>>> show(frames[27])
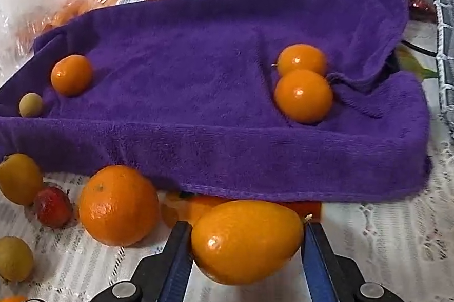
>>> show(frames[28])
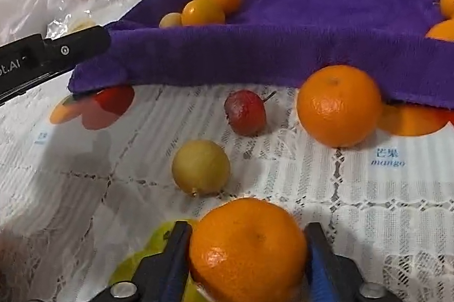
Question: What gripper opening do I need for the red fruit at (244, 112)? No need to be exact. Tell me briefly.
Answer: 20mm wide.

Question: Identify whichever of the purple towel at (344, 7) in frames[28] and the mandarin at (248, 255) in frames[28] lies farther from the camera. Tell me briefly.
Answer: That would be the purple towel.

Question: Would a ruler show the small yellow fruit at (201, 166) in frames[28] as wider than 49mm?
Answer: no

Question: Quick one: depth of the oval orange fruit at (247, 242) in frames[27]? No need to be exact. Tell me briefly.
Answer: Around 100mm.

